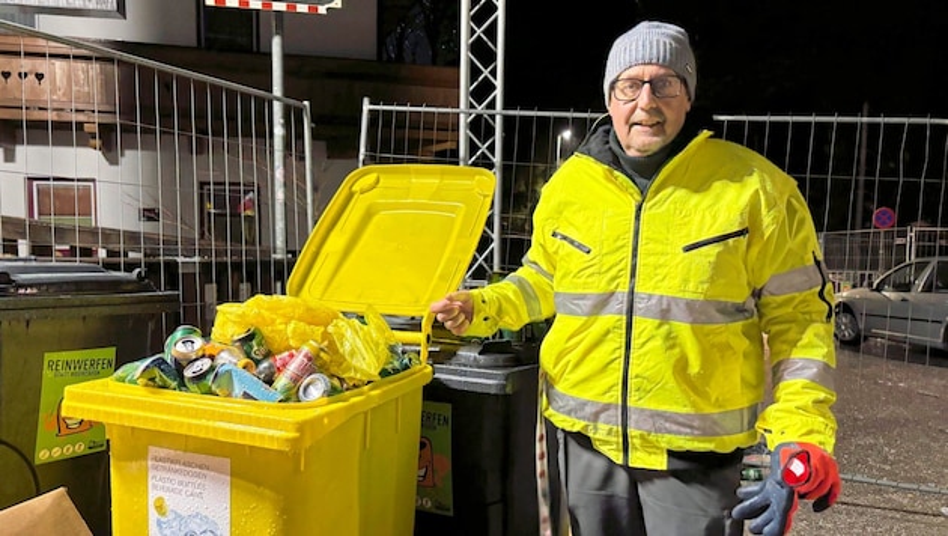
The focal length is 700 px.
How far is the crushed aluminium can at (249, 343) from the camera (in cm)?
190.6
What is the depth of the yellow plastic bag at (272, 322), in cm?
199.6
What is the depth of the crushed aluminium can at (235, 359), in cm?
184.8
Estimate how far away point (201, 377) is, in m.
1.803
